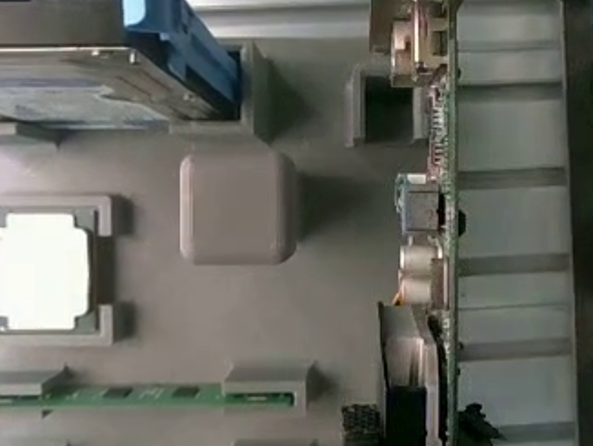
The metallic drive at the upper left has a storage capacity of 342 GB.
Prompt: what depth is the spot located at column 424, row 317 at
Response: 14.9cm

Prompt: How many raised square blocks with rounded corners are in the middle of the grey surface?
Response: One

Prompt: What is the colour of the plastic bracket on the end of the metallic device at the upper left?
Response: Blue

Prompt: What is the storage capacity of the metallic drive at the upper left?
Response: The storage capacity of the drive is 342 GB.

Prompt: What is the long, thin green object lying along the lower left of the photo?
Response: A computer memory module

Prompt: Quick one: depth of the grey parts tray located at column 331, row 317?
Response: 32.6cm

